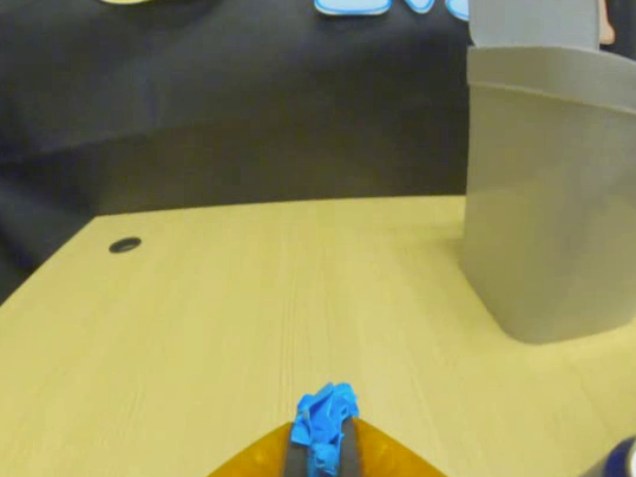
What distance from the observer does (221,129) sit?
0.63 metres

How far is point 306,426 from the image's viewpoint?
123mm

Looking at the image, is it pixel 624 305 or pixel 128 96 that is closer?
pixel 624 305

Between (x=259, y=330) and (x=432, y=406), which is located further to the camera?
(x=259, y=330)

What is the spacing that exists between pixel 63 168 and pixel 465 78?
2.600 ft

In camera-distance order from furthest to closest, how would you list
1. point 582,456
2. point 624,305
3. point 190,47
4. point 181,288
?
point 190,47 → point 181,288 → point 624,305 → point 582,456

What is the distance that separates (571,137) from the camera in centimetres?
22.3

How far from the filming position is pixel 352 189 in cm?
70.8

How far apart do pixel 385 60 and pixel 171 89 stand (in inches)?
14.63

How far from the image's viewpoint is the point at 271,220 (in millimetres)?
613

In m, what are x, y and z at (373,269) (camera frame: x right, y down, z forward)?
(0.067, 0.042, 0.449)

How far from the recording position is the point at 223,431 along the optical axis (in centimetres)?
23.8

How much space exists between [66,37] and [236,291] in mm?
631

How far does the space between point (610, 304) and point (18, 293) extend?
2.409ft

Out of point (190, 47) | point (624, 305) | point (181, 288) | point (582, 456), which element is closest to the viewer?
point (582, 456)

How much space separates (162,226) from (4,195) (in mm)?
449

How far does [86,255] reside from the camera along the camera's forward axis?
0.52 meters

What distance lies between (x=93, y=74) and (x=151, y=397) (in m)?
0.63

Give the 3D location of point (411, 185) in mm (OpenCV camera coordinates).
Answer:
(180, -117, 708)

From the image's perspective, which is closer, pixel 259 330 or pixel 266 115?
pixel 259 330

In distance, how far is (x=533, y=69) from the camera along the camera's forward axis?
23.1cm

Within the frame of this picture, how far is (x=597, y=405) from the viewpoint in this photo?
0.723ft

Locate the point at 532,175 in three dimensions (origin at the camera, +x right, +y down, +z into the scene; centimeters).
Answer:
(17.4, -6.1, 26.8)
